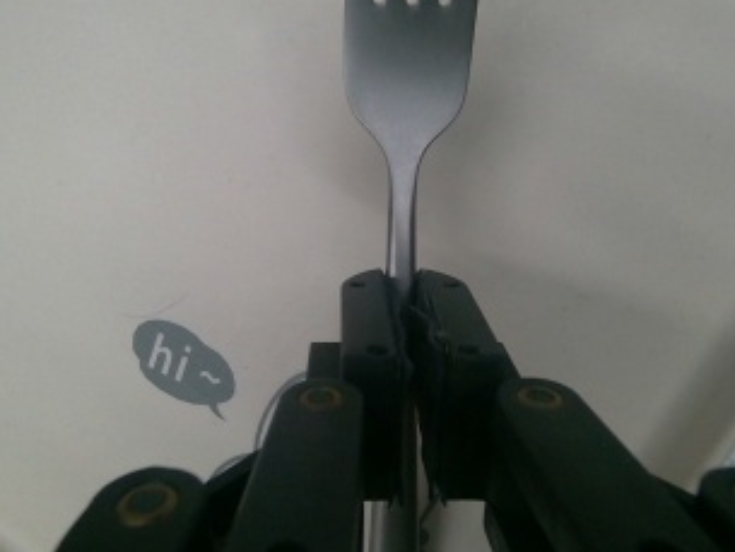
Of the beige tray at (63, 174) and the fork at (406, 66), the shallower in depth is the fork.
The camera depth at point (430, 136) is 4 inches.
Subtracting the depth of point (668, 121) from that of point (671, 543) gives -3 inches.
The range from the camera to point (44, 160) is 6 inches.
